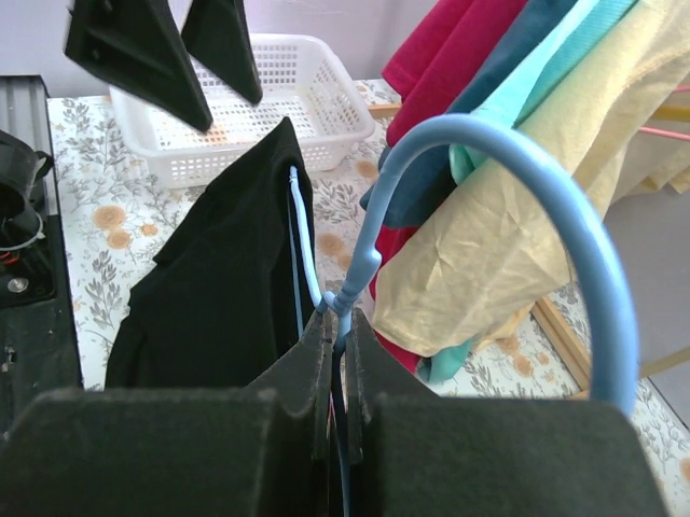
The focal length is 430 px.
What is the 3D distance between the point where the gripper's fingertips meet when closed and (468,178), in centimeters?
20.0

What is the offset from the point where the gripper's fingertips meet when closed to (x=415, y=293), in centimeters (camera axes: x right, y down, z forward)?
(6.0, 0.6, 20.2)

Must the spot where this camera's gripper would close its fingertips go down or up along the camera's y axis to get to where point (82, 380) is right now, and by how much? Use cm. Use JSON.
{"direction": "down", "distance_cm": 10.8}

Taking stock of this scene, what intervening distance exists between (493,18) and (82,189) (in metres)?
0.553

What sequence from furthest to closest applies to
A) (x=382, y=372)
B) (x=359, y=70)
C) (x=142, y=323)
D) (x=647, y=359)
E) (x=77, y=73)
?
(x=359, y=70) → (x=77, y=73) → (x=647, y=359) → (x=142, y=323) → (x=382, y=372)

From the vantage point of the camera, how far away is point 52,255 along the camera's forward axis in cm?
52.1

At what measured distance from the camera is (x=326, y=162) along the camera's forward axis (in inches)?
26.41

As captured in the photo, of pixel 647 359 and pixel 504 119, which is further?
pixel 647 359

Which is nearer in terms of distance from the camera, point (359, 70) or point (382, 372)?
point (382, 372)

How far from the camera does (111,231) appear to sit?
0.557 metres

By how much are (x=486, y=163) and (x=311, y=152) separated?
37.7 centimetres

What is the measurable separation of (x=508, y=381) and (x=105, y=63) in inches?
21.98

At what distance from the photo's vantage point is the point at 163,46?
23.9 cm

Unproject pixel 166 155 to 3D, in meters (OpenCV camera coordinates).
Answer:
(-0.217, -0.131, 0.511)

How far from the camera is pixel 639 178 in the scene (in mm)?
480

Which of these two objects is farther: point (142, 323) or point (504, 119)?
point (142, 323)

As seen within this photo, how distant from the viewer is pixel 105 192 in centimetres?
58.8

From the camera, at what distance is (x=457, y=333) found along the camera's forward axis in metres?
0.402

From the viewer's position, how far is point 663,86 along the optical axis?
0.242 m

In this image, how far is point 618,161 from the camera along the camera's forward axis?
12.20 inches

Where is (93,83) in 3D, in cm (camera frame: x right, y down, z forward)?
(-42.4, -30.2, 70.3)

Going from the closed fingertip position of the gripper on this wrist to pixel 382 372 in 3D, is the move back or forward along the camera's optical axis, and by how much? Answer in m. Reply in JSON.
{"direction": "back", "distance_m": 0.061}

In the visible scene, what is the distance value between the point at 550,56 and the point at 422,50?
6.70 inches

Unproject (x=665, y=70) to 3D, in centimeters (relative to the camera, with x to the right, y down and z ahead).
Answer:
(17.9, -10.8, 23.4)

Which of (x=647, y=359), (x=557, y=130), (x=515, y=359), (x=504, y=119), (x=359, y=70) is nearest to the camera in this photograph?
(x=504, y=119)

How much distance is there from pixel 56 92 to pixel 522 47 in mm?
745

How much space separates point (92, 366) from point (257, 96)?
348 mm
